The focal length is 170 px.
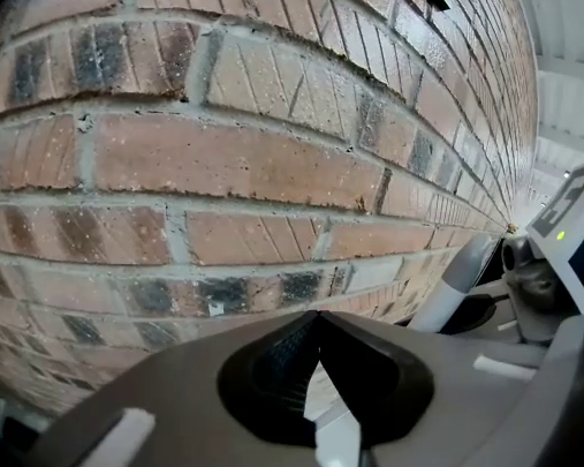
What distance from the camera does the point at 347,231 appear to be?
175 mm

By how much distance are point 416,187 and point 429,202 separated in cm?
5.4

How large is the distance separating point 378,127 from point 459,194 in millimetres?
263

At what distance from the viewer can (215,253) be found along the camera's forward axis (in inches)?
5.44

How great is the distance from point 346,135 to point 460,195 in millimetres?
306

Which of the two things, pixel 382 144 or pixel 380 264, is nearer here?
pixel 382 144

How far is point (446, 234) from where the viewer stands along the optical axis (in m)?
0.29

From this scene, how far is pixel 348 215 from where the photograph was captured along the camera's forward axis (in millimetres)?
165

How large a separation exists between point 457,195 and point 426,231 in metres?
0.11

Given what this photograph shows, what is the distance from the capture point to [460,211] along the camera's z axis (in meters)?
0.27

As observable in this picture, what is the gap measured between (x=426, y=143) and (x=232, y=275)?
25.7 centimetres

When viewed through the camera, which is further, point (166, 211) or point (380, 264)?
point (380, 264)

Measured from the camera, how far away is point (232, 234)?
0.14 meters

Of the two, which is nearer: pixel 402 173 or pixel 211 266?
pixel 211 266

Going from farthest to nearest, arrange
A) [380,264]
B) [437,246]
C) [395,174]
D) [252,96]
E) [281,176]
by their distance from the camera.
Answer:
[437,246] → [380,264] → [395,174] → [281,176] → [252,96]

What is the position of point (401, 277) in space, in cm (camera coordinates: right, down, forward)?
(20.3, 8.5, 28.1)

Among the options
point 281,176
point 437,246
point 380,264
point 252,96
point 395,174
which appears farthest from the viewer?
point 437,246

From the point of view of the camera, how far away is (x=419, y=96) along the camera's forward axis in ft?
0.40

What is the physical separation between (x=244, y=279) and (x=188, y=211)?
0.08m

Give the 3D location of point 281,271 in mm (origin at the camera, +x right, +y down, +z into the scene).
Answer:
(-11, 37, 170)

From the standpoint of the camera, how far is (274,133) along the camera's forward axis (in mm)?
111

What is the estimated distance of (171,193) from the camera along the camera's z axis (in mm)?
107

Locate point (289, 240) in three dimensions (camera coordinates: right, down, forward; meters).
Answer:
(-0.002, 0.006, 0.156)
